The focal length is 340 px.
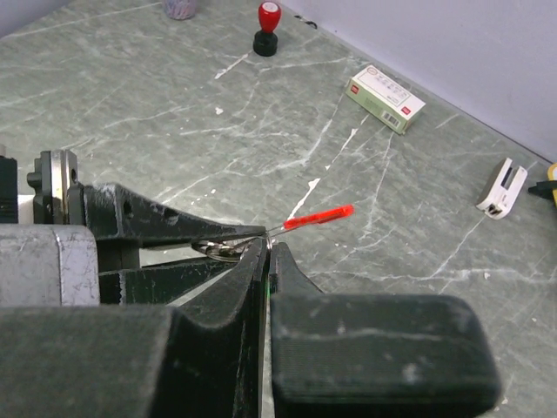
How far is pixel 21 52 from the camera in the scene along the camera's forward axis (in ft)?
1.625

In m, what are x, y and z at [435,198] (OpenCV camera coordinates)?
(0.219, -0.011, 0.497)

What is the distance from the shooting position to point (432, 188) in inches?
19.87

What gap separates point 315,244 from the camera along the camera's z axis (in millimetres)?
435

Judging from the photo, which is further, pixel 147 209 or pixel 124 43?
pixel 124 43

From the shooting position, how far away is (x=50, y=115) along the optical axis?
457 millimetres

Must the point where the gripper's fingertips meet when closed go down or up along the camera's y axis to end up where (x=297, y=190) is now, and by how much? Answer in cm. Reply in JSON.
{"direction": "up", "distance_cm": 3.9}

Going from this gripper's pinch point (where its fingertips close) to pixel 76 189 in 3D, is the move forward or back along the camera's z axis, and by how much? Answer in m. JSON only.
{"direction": "back", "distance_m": 0.024}

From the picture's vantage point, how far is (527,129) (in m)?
0.578

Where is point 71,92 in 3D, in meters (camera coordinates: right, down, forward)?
(-0.301, -0.161, 0.478)

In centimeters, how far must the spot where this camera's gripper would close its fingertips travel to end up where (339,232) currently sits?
30.7

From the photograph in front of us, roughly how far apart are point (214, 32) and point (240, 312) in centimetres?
60.8

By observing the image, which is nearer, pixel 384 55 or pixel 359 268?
pixel 359 268

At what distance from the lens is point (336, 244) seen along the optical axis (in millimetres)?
439

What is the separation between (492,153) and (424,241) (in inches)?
8.79

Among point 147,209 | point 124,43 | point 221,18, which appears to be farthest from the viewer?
point 221,18

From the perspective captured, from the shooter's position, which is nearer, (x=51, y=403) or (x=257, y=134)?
(x=51, y=403)

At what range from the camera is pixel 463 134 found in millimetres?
566

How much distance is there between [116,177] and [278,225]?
0.704 feet

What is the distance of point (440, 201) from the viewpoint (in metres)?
0.496

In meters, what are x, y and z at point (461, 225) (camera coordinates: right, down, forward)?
(0.251, 0.028, 0.483)

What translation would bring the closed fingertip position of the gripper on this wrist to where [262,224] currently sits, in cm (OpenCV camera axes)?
(-2.6, 0.6, 28.5)

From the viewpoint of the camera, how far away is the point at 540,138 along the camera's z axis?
0.577m

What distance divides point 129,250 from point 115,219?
21 millimetres

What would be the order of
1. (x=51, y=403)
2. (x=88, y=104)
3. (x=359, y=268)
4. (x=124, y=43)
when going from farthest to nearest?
1. (x=124, y=43)
2. (x=88, y=104)
3. (x=359, y=268)
4. (x=51, y=403)

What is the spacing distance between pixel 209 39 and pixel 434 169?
422 millimetres

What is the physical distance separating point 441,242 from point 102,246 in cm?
43.8
